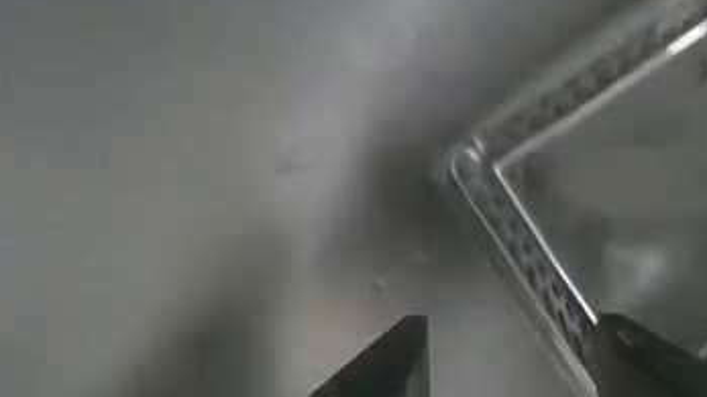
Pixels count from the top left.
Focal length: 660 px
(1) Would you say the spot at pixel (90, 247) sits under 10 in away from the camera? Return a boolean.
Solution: True
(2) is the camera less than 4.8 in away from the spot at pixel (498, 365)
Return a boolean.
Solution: False
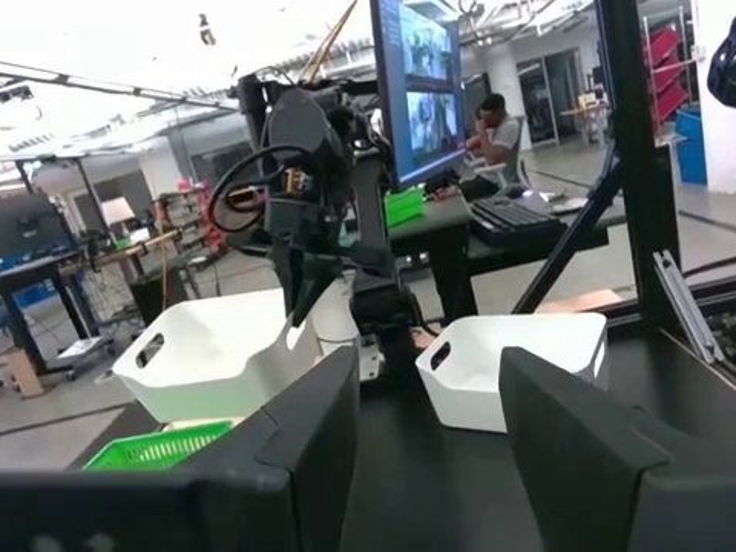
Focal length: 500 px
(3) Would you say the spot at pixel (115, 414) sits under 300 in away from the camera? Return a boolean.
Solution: True
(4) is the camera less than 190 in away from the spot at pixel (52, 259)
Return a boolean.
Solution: True
